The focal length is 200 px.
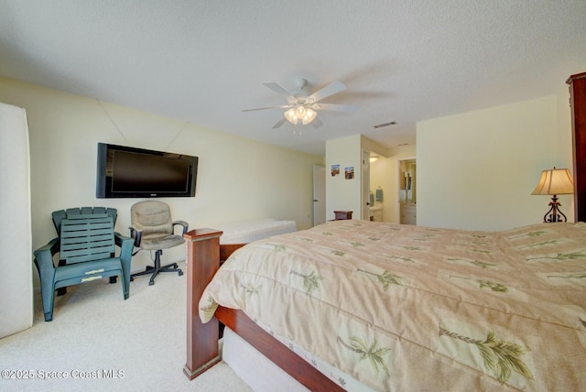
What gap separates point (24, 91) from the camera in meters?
2.32

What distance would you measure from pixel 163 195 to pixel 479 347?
3.67m

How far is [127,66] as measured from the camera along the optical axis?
2029 millimetres

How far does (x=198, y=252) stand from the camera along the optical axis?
1.25 meters

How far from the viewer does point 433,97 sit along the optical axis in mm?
2664

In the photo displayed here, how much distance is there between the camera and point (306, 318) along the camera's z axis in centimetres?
87

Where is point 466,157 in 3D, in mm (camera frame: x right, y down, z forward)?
(2709, -593, 3199)

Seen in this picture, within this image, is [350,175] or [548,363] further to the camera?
[350,175]

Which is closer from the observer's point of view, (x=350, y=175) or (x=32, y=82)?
(x=32, y=82)

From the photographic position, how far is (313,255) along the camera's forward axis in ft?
3.52

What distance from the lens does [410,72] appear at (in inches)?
83.7

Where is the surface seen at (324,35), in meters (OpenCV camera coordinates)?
(0.25, -1.27, 1.62)

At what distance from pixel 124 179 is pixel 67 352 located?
199 centimetres

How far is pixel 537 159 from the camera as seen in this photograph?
2732 millimetres

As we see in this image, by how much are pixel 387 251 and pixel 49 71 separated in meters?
3.60

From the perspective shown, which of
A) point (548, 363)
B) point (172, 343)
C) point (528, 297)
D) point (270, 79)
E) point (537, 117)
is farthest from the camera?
point (537, 117)

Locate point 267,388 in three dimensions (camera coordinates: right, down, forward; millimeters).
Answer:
(-136, 1039, 1104)

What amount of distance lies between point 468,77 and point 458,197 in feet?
6.06

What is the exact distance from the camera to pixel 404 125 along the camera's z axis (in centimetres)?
373

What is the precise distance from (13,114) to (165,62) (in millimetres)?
1282

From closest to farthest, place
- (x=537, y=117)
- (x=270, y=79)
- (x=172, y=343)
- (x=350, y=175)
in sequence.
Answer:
(x=172, y=343)
(x=270, y=79)
(x=537, y=117)
(x=350, y=175)

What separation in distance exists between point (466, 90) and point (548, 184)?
1339 millimetres

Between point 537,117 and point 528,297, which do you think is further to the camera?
point 537,117
